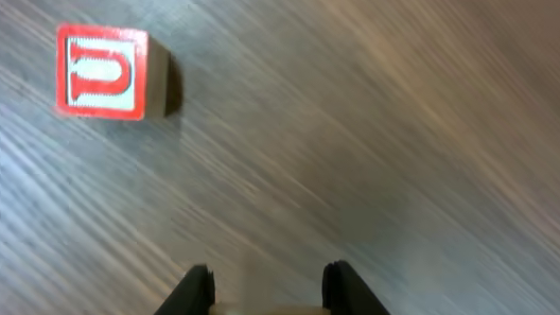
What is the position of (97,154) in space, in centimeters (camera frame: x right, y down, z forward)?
(-7.9, -0.1, 14.7)

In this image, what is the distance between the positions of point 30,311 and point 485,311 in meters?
0.22

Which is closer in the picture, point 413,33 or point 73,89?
point 73,89

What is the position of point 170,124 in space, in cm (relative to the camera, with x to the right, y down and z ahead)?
(-4.7, -1.4, 14.8)

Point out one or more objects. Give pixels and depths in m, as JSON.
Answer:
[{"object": "red-marked cube", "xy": [103, 71], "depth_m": 0.114}]

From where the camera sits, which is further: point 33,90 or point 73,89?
point 33,90

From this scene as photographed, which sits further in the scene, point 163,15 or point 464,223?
point 464,223

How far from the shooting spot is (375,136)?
0.513 ft

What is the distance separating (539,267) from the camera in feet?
0.56

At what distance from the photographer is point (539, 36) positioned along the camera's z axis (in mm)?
157

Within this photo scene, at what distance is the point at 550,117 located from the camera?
0.533ft

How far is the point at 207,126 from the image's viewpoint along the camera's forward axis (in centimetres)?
14.9

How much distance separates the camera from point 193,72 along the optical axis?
146mm

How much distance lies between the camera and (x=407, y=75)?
6.07 inches

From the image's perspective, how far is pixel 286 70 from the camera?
0.490 feet

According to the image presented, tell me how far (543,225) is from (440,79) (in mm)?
91

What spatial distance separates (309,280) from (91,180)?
0.11 metres

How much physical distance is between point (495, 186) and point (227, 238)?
129mm
